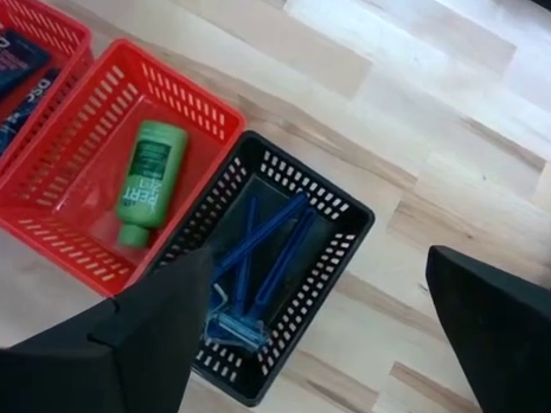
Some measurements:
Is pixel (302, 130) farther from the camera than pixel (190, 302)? yes
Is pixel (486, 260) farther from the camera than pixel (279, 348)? yes
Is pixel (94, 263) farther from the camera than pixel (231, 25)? no
